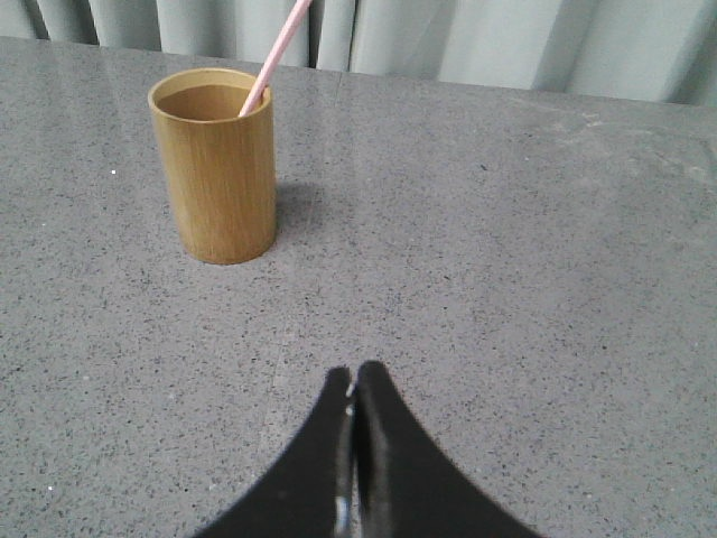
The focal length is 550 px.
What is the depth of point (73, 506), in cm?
30.1
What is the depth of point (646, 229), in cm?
51.3
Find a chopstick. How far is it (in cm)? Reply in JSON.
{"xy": [276, 54], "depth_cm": 38.5}
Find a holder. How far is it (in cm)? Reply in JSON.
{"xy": [221, 168], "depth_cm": 37.5}
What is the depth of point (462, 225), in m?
0.50
